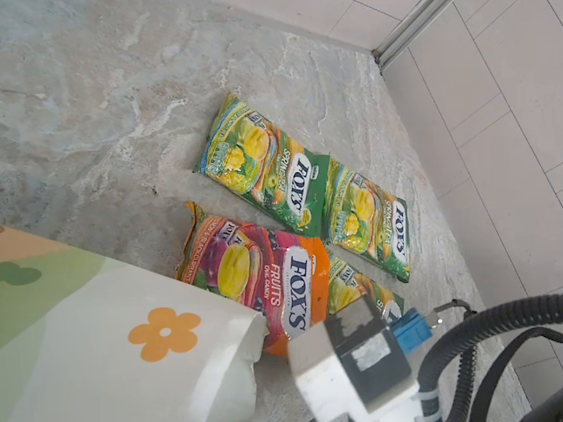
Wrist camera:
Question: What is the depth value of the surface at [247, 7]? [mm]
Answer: It's roughly 695 mm from the lens.

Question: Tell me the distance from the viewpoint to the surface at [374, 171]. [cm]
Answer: Roughly 69.4 cm.

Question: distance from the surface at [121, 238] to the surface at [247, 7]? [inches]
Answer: Around 16.9 in.

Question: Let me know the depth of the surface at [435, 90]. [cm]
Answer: 82.2 cm from the camera.

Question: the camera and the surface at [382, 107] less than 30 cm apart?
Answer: no

